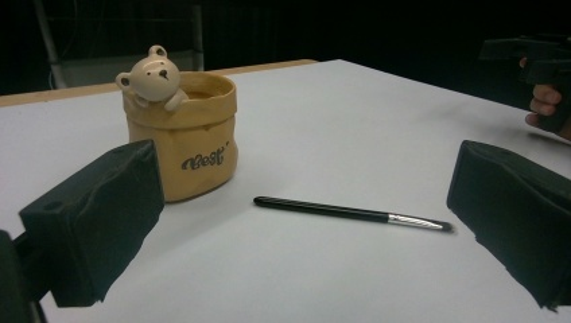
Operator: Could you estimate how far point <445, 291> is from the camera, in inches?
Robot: From the lens, point <445, 291> is about 6.8 inches away.
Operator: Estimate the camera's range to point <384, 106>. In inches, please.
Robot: The camera depth at point <384, 106> is 18.1 inches.
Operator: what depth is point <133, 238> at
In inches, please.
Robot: In camera coordinates, point <133, 238> has a depth of 2.6 inches.
